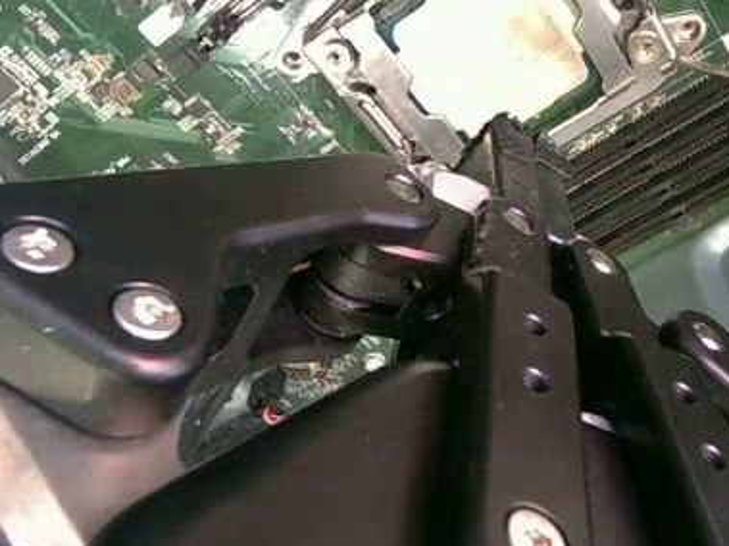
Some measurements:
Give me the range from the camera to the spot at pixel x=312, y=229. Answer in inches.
3.8 in
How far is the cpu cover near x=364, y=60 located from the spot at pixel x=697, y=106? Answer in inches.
3.7 in
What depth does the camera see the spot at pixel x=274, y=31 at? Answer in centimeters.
20.6 cm
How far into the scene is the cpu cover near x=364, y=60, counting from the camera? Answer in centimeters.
20.2 cm
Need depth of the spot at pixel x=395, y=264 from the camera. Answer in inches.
4.3 in
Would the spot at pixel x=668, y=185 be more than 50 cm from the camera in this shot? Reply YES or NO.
NO
